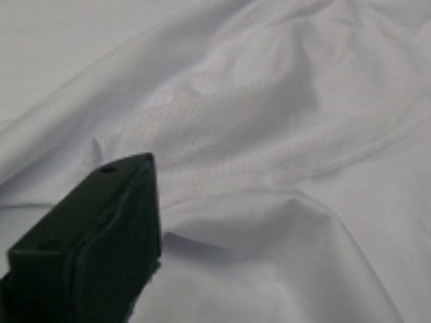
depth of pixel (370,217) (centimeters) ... 18.6
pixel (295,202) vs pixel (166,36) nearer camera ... pixel (295,202)
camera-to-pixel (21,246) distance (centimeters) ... 7.0
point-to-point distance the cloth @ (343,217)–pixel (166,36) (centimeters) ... 13.0
